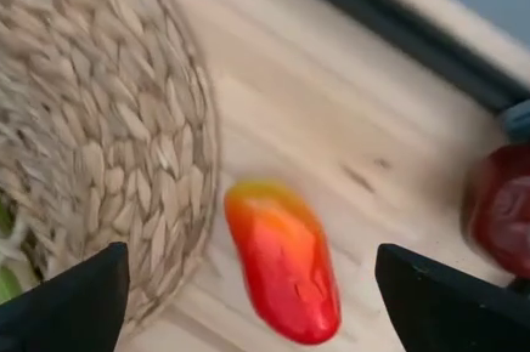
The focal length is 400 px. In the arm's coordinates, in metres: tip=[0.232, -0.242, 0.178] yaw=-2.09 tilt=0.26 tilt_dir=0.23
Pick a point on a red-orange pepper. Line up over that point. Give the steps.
Red-orange pepper: at (283, 261)
Spot straight below the gripper: (281, 173)
Error right in the image ≈ 0.004 m
Error up in the image ≈ -0.048 m
Image right, in the arm's axes = (cos(yaw), sin(yaw)) = (cos(-2.09), sin(-2.09)) = (-0.496, -0.868)
Image up, in the arm's axes = (-sin(yaw), cos(yaw)) = (0.868, -0.496)
Move = error right × image right + error up × image up = 0.004 × (-0.496, -0.868) + (-0.048) × (0.868, -0.496) = (-0.044, 0.020) m
New position = tip + move = (0.232, -0.242) + (-0.044, 0.020) = (0.188, -0.222) m
Distance to move = √((-0.044)² + 0.020²) = 0.048 m
Already lined up (within 0.02 m)? 0.048 ≥ 0.02, so no
